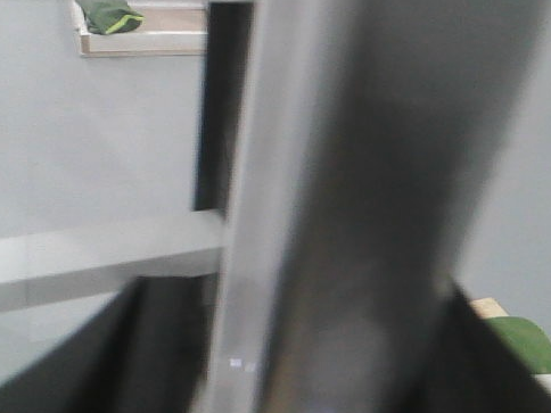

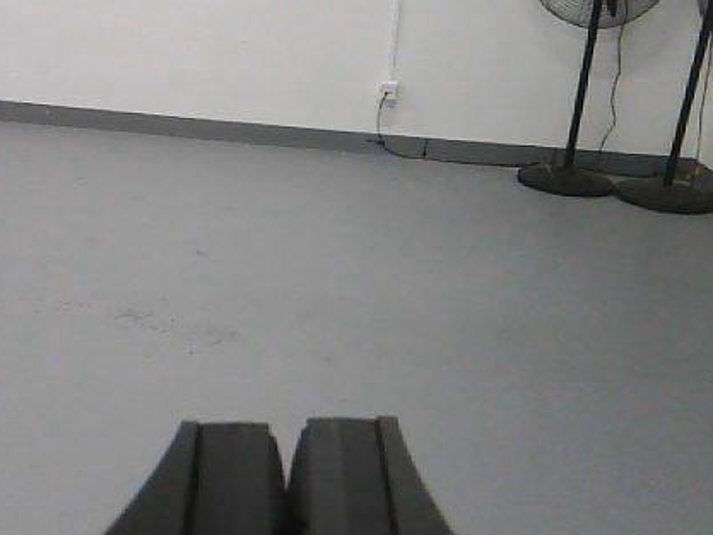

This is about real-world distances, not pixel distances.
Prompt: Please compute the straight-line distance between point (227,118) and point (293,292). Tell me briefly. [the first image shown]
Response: Estimated: 3.6 inches.

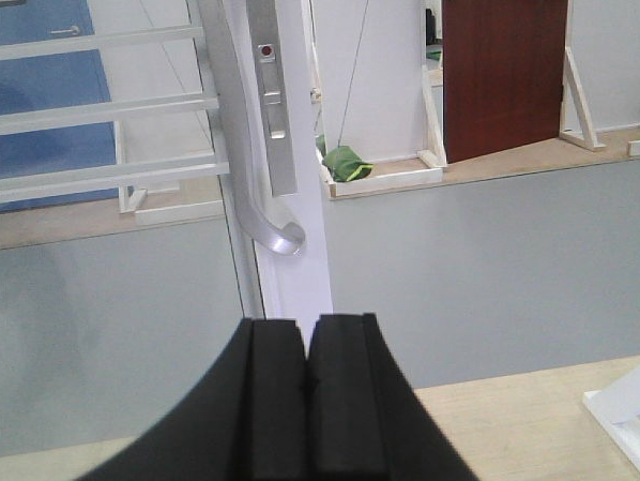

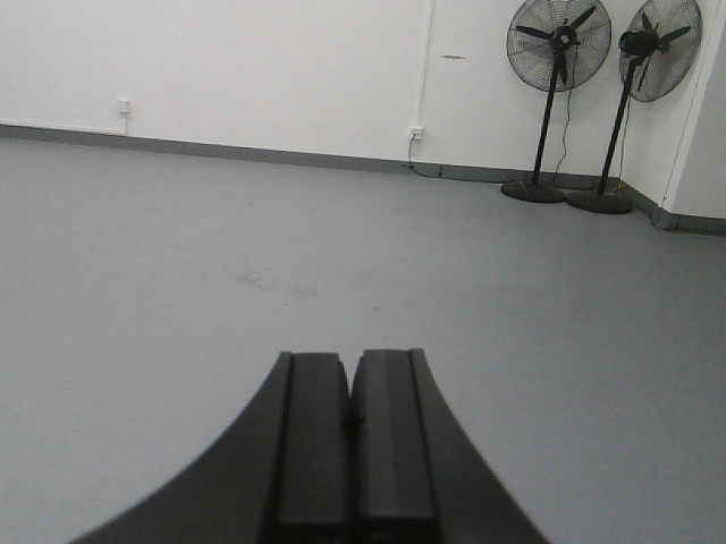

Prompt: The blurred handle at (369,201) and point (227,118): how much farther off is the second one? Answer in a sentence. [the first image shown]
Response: It's 3.5 inches farther away.

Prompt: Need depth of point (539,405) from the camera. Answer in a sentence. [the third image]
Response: It's 49.6 inches away.

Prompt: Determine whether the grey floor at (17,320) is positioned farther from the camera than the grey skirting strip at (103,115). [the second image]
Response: No

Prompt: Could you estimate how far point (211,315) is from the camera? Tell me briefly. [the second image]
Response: Looks like 87.2 inches.

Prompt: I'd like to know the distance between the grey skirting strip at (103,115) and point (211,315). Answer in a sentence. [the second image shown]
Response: It's about 79.7 inches.

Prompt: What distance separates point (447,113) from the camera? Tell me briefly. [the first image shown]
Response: Approximately 2.8 inches.

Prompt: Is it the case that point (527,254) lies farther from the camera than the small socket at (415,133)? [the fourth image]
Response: No

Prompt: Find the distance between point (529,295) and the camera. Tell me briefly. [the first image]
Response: Around 54.7 inches.

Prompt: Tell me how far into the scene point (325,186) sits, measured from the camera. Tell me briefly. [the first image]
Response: 3.0 inches.

